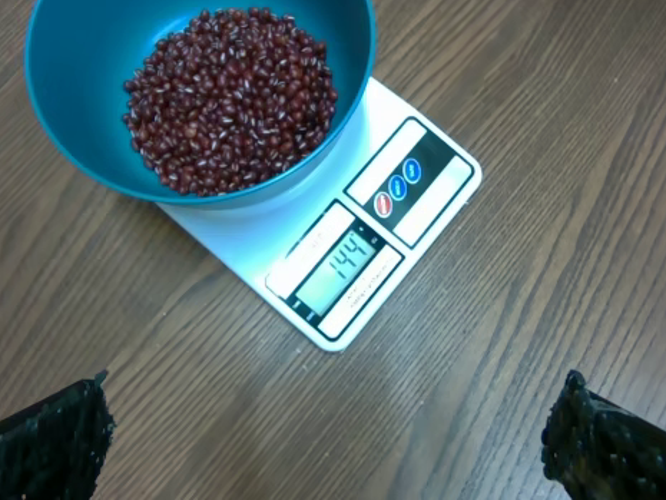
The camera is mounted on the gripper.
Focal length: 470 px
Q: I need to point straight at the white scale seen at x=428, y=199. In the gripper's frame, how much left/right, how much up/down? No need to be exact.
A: Move the gripper 6 cm right and 3 cm down.
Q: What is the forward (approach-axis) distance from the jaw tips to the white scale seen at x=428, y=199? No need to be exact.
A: 20 cm.
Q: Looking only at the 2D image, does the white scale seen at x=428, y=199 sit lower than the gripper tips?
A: No.
